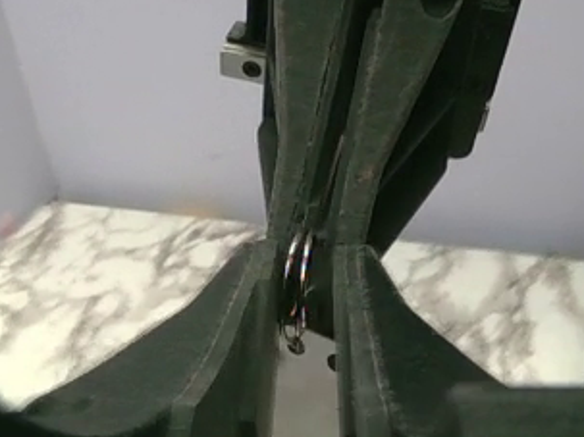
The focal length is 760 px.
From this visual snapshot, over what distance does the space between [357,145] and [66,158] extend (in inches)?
37.26

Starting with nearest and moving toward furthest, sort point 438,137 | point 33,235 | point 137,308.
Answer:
point 438,137
point 137,308
point 33,235

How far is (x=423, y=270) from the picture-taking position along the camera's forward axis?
32.37 inches

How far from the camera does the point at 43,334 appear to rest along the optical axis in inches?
31.88

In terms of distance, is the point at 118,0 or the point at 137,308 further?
the point at 118,0

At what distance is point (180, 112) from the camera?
93.4cm

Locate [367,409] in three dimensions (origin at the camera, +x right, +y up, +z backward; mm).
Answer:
(7, -18, -72)

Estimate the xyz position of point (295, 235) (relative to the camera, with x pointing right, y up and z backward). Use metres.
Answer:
(0.001, -0.003, -0.157)

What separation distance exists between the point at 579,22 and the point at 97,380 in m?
0.715

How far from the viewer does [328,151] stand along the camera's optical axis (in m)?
0.160

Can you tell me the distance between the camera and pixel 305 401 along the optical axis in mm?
681

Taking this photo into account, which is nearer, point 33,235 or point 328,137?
point 328,137

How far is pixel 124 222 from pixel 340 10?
0.856m

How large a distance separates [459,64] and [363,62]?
0.038m

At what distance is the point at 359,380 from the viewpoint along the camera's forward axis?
0.084 metres

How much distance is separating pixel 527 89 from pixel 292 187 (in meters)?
0.655

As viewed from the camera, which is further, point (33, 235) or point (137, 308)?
point (33, 235)

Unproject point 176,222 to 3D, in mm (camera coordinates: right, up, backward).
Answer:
(-144, -3, -968)

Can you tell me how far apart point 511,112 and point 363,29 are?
653 mm

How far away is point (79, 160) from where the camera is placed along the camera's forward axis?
1.038 meters

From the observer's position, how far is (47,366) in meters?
0.764

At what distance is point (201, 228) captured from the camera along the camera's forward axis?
0.947 metres

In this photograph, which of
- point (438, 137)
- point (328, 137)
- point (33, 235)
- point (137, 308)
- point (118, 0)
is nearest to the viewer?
point (328, 137)
